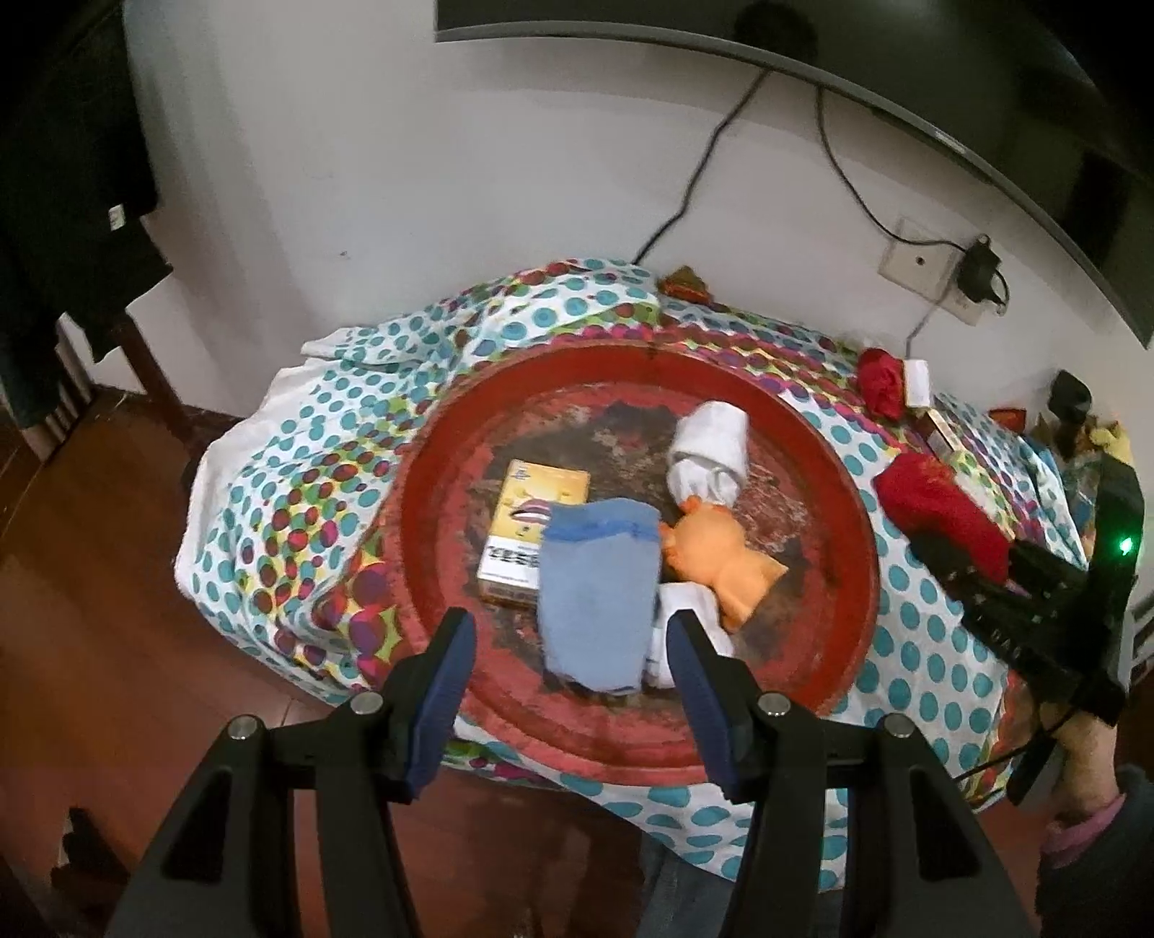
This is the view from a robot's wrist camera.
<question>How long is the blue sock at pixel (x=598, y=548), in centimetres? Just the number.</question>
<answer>9</answer>
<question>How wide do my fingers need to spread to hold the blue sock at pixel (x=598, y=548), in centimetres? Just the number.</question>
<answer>6</answer>
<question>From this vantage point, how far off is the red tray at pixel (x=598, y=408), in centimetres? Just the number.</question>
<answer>36</answer>
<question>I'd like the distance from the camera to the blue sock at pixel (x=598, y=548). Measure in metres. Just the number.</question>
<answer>0.22</answer>
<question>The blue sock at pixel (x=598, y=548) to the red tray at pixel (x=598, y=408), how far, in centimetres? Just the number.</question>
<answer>17</answer>
